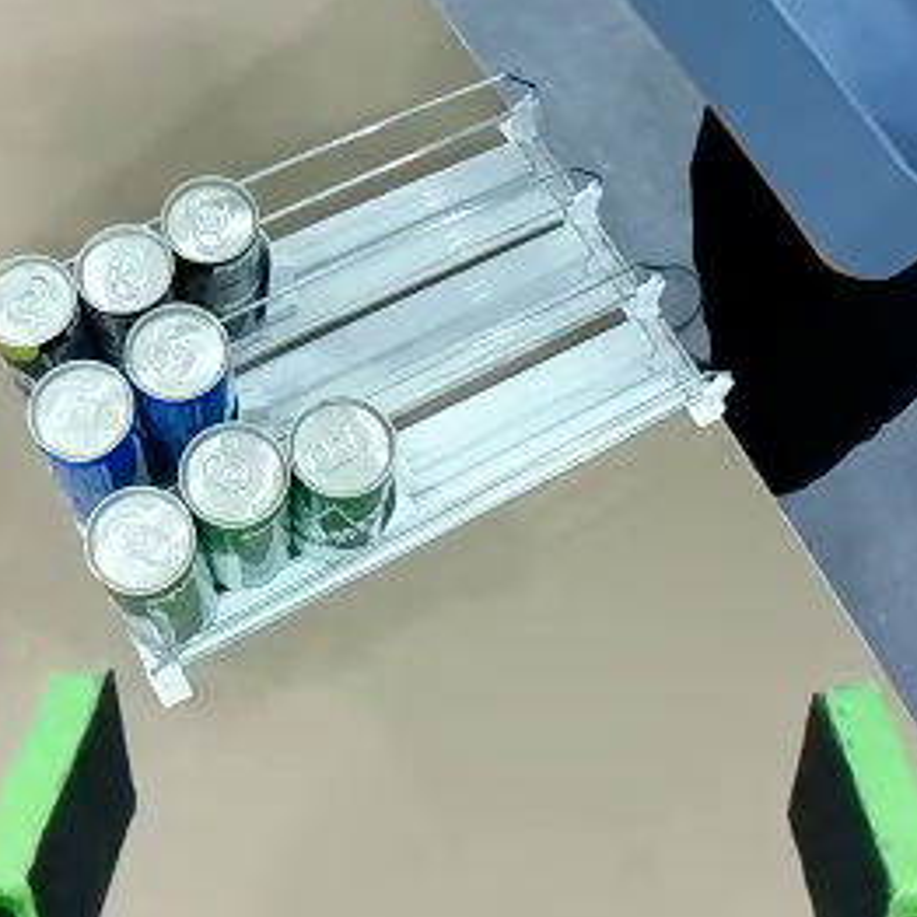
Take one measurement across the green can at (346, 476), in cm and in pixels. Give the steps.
Actual span: about 4.8 cm
Opposite edges: (292, 476), (393, 476)
Span in pixels = 393 - 292 = 101 px
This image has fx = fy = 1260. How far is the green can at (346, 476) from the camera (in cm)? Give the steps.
Distance = focal length * actual span / span in pixels = 1260 * 4.8 / 101 = 59.9 cm
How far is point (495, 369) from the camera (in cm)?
76.7
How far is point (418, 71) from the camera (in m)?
0.854
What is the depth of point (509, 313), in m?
0.781
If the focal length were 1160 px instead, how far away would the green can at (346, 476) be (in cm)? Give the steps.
Distance = focal length * actual span / span in pixels = 1160 * 4.8 / 101 = 55.1 cm
